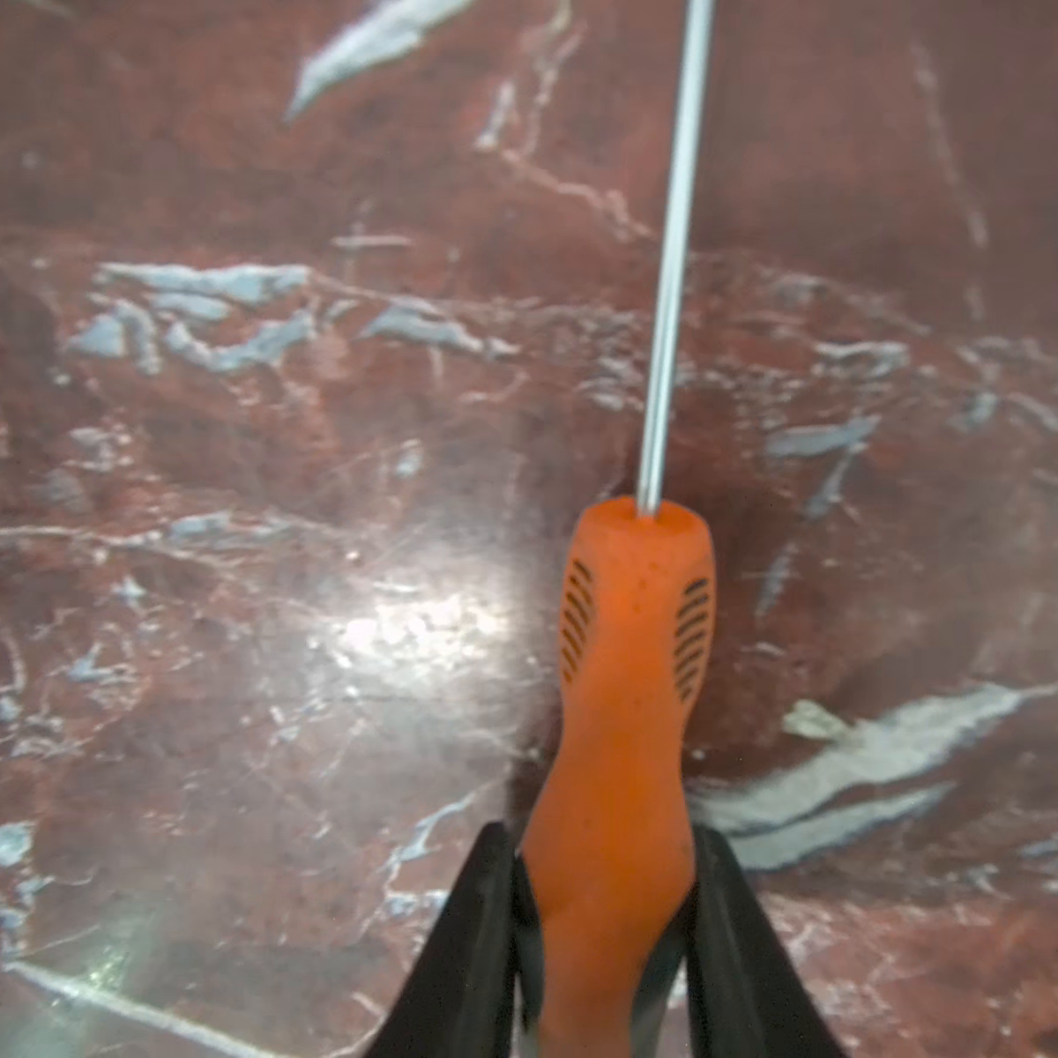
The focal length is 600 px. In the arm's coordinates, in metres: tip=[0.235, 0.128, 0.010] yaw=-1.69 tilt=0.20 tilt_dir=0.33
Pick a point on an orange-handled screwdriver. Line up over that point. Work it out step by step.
Orange-handled screwdriver: at (607, 839)
Going straight down, the gripper lands at: (617, 859)
Error right in the image ~ -0.001 m
Error up in the image ~ 0.021 m
Image right, in the arm's axes = (cos(yaw), sin(yaw)) = (cos(-1.69), sin(-1.69)) = (-0.119, -0.993)
Image up, in the arm's axes = (-sin(yaw), cos(yaw)) = (0.993, -0.119)
Move = error right * image right + error up * image up = -0.001 * (-0.119, -0.993) + 0.021 * (0.993, -0.119) = (0.021, -0.002) m
Goal = tip + move = (0.235, 0.128) + (0.021, -0.002) = (0.256, 0.126) m
Distance to move = sqrt(0.021**2 + (-0.002)**2) = 0.021 m
Lined up already (within 0.02 m)? 0.021 >= 0.02, so no
